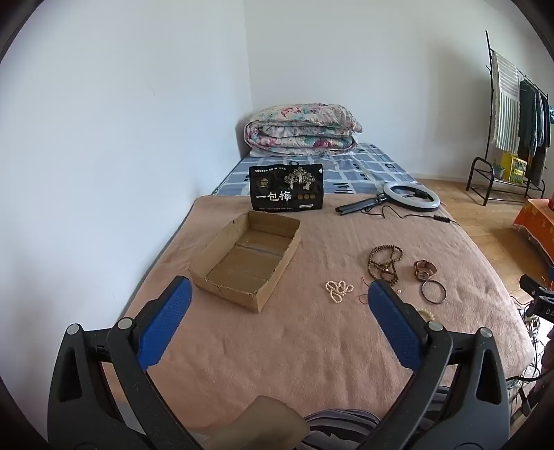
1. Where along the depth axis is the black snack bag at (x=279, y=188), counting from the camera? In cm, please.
67.5cm
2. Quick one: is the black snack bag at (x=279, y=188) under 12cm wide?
No
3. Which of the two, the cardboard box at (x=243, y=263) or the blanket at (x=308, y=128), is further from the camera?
The blanket
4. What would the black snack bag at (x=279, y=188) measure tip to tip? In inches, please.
9.2in
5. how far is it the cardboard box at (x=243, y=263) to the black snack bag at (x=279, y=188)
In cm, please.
28.3cm
